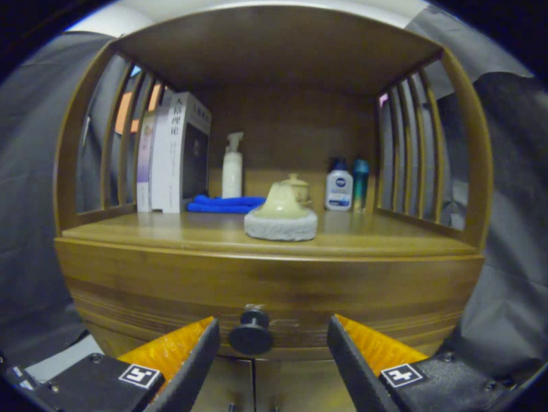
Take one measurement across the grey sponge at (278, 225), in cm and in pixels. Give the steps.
Physical size ≈ 6.9 cm
Edge pixels: (244, 227), (317, 224)
Size in the image = √((317 - 244)² + (227 - 224)²) = 73 px
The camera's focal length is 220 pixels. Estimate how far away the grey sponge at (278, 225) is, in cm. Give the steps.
Depth = focal length · physical size / size in the image = 220 · 6.9 / 73 = 20.8 cm
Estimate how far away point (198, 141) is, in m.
0.41
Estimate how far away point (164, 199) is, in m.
0.36
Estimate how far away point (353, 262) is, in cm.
18.3
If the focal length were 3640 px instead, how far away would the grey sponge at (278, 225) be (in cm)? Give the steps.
Depth = focal length · physical size / size in the image = 3640 · 6.9 / 73 = 344.1 cm
